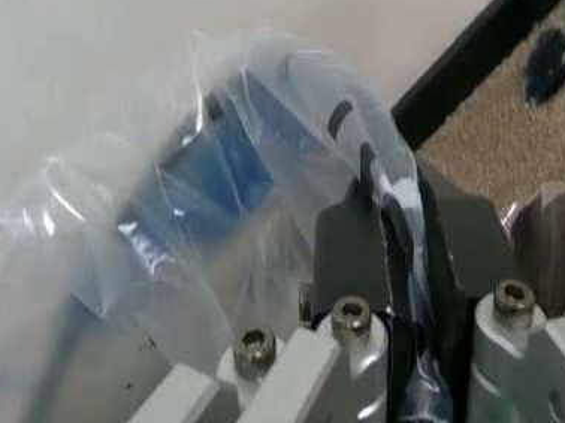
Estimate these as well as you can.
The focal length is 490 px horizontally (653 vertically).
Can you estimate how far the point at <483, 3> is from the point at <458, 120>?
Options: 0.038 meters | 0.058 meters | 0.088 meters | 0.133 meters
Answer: 0.088 meters
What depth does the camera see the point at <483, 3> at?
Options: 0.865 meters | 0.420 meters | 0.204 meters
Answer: 0.420 meters
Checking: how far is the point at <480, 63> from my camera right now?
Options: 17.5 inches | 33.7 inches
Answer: 17.5 inches
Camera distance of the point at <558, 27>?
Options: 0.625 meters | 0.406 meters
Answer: 0.406 meters
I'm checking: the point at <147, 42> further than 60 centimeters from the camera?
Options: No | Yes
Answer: No
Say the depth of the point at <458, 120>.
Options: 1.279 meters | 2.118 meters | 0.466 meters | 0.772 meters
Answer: 0.466 meters
